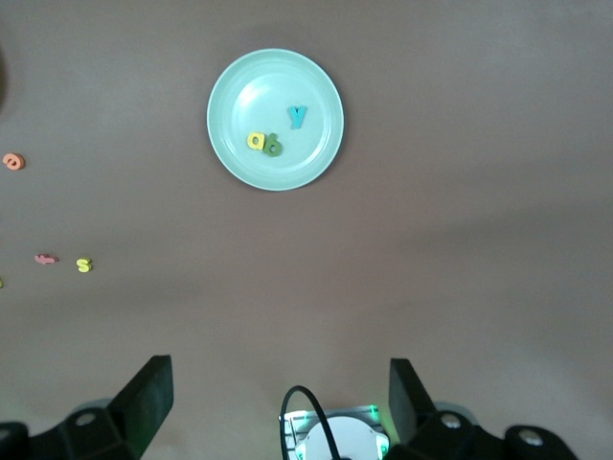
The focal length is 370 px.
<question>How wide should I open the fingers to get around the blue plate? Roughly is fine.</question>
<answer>20 centimetres</answer>
